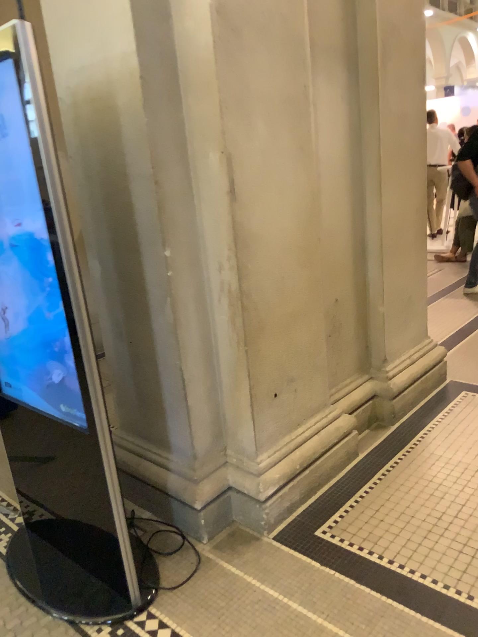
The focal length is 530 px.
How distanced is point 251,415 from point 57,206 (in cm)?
110

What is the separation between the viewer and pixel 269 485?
6.91 ft

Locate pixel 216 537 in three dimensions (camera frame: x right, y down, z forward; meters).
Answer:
(-0.09, 0.89, 2.11)

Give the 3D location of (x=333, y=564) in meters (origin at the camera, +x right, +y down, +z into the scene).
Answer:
(0.34, 0.90, 1.91)

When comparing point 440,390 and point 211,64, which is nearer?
point 211,64

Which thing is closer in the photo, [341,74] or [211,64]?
[211,64]

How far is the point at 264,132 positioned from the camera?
6.42 ft

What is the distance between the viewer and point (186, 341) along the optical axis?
2035mm

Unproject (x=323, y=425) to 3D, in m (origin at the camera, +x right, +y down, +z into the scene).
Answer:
(0.38, 0.50, 2.43)

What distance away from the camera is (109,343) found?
2320 mm

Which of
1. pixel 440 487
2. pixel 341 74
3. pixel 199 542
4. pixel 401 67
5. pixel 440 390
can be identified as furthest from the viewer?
pixel 440 390

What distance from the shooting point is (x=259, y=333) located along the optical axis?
6.79ft

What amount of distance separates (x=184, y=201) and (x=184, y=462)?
3.40 feet

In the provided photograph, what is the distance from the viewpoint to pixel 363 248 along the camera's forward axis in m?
2.77

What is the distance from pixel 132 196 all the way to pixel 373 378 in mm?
1648

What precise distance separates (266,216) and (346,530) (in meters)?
1.27

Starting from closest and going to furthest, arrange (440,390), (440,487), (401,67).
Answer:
(440,487) → (401,67) → (440,390)

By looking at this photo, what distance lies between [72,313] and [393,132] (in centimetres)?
197

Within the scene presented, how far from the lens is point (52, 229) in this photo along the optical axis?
4.85 ft

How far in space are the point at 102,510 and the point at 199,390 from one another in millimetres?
778

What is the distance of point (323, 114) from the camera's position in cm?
236

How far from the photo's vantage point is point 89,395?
1595 mm

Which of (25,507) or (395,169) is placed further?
(395,169)
